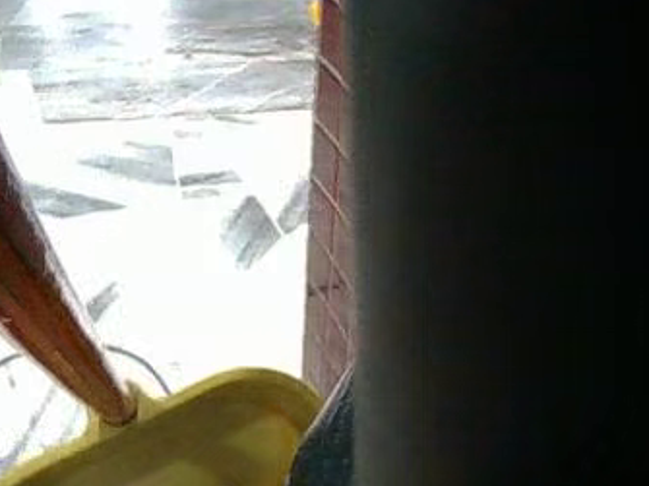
Relative to the camera, the spot at pixel <221, 246> sits at a depth of 1371 mm.
Straight-line distance, the spot at pixel <161, 334> to the spot at pixel <8, 430>: 237 mm.
Taking depth into account, the spot at pixel <465, 465> and the spot at pixel <450, 212> are 20 mm apart.
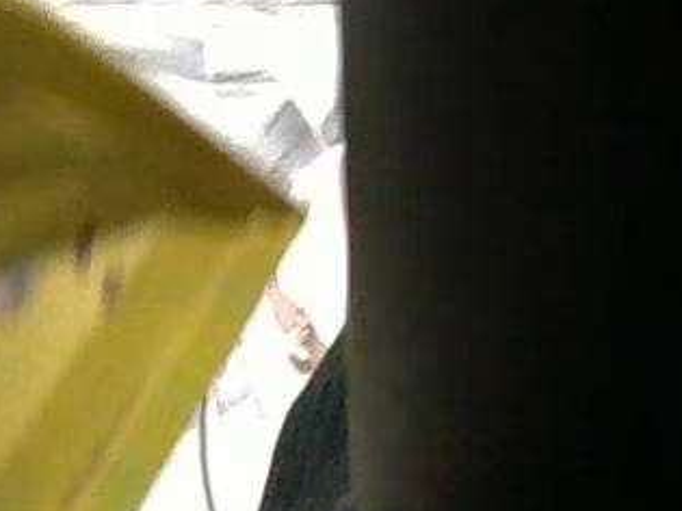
Relative to the camera, the spot at pixel <421, 503> sits at a depth of 67 mm.
Straight-line distance, the spot at pixel <421, 503> to the spot at pixel <141, 258>: 463 mm.
Taking depth into account, the spot at pixel <81, 488> and the spot at pixel <72, 328> are 84 mm apart.
